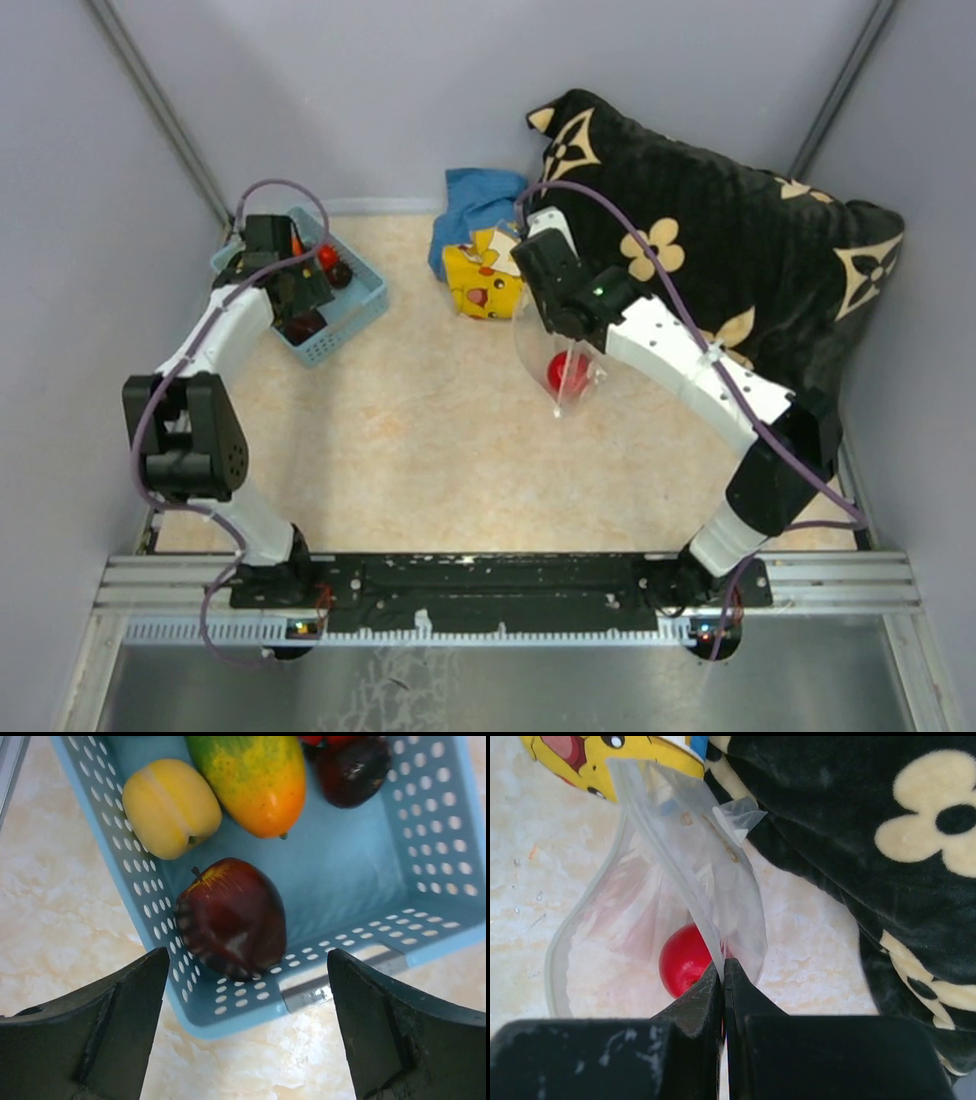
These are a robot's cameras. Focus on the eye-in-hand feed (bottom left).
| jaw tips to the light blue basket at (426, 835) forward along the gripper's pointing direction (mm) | 95 |
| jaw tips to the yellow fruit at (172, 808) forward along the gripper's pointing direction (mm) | 91 |
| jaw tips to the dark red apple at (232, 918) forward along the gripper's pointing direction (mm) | 35 |
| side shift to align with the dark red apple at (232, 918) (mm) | left by 10 |
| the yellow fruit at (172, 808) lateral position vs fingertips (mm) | left by 49 |
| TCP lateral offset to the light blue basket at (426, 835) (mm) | right by 122 |
